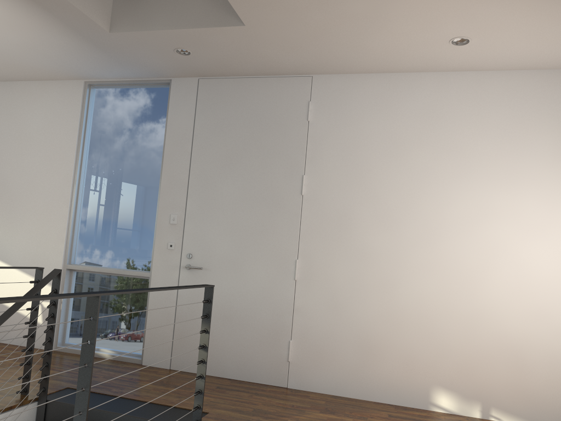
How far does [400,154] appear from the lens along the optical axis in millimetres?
3260

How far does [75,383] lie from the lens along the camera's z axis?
299 centimetres

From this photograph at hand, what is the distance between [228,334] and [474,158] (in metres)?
2.05

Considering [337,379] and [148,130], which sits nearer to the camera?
[337,379]

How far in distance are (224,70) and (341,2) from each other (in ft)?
4.18

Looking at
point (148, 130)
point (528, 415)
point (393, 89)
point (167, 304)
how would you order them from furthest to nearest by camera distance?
point (148, 130), point (167, 304), point (393, 89), point (528, 415)

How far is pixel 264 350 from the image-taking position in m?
3.37

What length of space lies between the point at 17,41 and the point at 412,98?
2.73 m

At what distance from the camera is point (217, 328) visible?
3.48 metres

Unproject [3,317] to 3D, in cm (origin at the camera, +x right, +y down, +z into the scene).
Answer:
(-136, 46, 238)

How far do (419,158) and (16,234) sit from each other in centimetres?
326

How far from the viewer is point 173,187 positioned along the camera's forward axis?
3684mm

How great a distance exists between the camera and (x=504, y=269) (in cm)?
302

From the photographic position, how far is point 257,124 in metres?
3.55

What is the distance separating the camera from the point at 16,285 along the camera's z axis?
3.98 meters

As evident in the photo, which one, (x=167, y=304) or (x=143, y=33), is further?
(x=167, y=304)

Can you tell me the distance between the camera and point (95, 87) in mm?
4038

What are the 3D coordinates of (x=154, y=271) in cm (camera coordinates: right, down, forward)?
(-95, 36, 366)

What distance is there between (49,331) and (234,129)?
1834 millimetres

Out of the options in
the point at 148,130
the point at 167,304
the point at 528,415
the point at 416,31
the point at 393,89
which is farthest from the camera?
the point at 148,130

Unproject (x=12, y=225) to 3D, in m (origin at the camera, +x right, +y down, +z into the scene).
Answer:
(-2.23, 0.02, 4.05)

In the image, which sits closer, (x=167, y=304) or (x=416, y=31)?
(x=416, y=31)

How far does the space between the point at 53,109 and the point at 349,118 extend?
2470 millimetres
